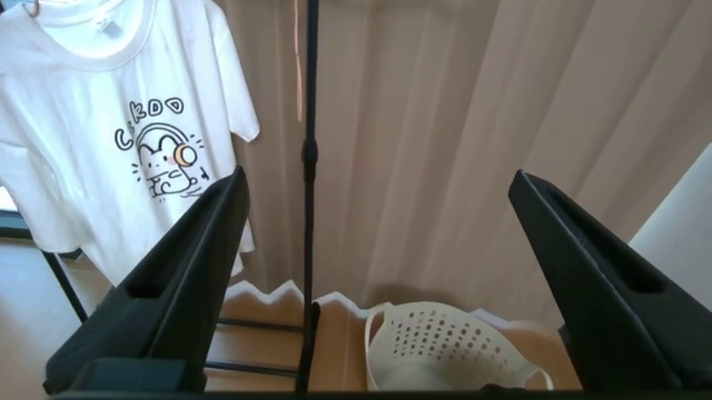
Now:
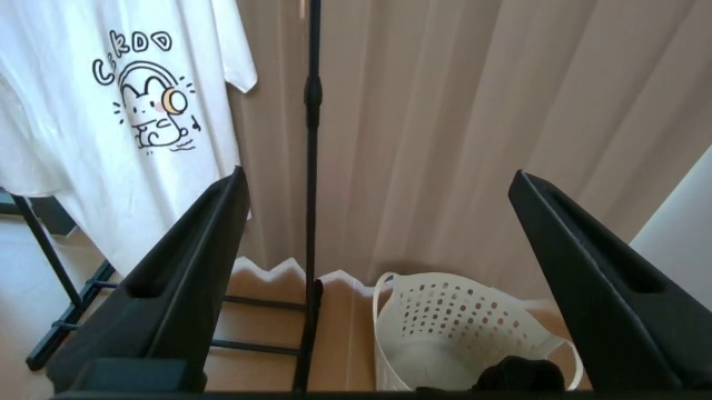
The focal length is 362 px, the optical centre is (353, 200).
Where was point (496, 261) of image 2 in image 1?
[483, 286]
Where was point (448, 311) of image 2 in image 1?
[437, 336]
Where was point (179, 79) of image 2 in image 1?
[190, 136]
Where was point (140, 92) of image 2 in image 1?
[155, 149]
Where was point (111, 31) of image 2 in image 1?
[131, 102]
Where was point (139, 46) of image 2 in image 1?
[154, 110]
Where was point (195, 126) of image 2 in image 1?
[203, 175]
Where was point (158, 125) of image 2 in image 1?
[170, 175]
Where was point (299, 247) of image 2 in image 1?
[298, 269]
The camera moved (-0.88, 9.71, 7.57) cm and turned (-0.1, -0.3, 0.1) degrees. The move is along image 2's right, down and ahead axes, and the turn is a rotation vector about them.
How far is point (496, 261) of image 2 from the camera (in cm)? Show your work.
Match in image 1: (483, 286)
Lens distortion: small
With the camera's turn undone = (483, 286) rotated by (0.1, 0.3, -0.1) degrees = (485, 285)
Parallax in y = 285 − 261 = 24 px
Pixels from centre = 285 − 200 = 85 px
Depth = (focal length × move down − pixels from centre × move ahead) ÷ parallax = (362 × 9.71 − 85 × 7.57) ÷ 24 = (3515.02 − 643.45) ÷ 24 = 2871.57 ÷ 24 = 119.6 cm
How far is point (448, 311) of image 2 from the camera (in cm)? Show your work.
Match in image 1: (437, 336)
Lens distortion: small
With the camera's turn undone = (437, 336) rotated by (0.1, 0.3, -0.1) degrees = (439, 335)
Parallax in y = 335 − 311 = 24 px
Pixels from centre = 335 − 200 = 135 px
Depth = (focal length × move down − pixels from centre × move ahead) ÷ parallax = (362 × 9.71 − 135 × 7.57) ÷ 24 = (3515.02 − 1021.95) ÷ 24 = 2493.07 ÷ 24 = 103.9 cm
